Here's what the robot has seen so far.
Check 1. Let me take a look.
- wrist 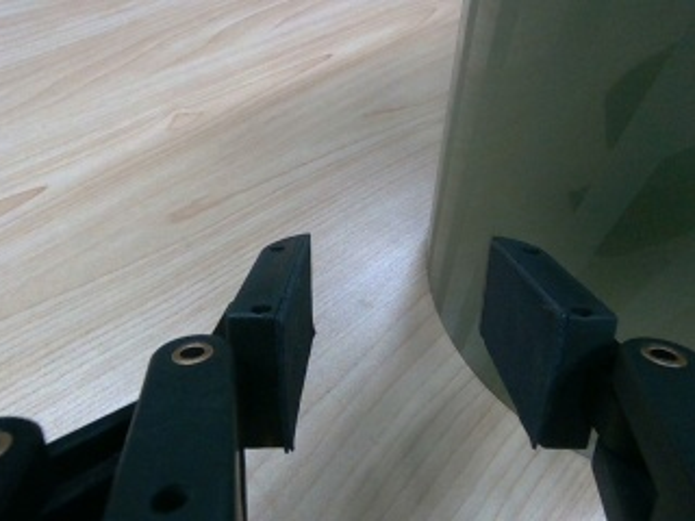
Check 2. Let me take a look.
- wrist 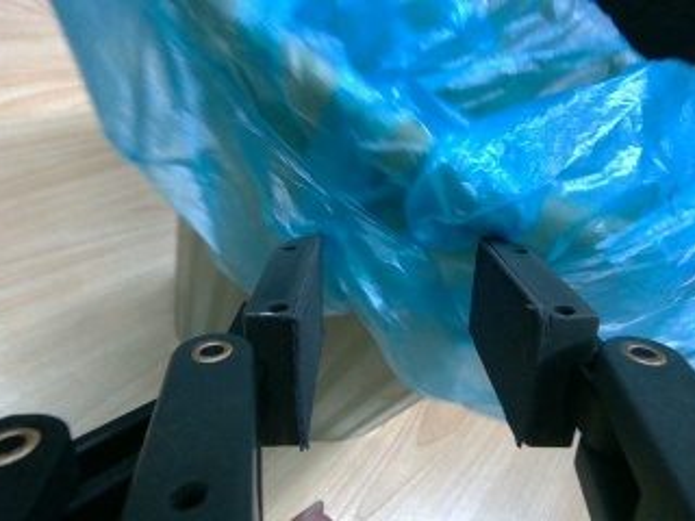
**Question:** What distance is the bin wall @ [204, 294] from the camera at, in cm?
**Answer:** 21.3 cm

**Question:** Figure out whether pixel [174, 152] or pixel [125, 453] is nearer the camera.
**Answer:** pixel [125, 453]

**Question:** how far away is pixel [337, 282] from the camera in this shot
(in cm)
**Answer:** 12.9 cm

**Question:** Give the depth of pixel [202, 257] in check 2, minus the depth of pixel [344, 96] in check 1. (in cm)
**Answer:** -7.0 cm

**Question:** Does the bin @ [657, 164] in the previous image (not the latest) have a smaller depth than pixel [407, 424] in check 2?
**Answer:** yep

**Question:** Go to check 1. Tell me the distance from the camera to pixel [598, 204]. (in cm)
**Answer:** 10.7 cm

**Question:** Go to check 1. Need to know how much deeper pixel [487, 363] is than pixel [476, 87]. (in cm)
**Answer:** 4.4 cm

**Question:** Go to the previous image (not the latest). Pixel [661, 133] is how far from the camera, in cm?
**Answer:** 8.9 cm

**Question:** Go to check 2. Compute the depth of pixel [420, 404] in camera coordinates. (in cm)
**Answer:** 29.2 cm

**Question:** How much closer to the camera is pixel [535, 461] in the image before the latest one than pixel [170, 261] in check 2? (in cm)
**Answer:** 13.3 cm

